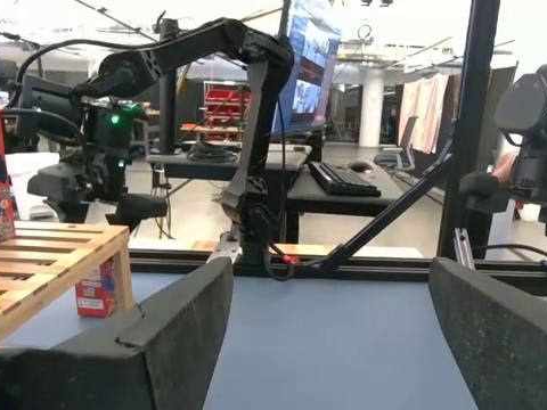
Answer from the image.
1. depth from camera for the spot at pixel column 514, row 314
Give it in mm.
67 mm
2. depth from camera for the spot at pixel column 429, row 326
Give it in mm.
530 mm
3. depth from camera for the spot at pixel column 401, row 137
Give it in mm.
4943 mm
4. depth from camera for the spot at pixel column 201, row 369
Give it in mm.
83 mm
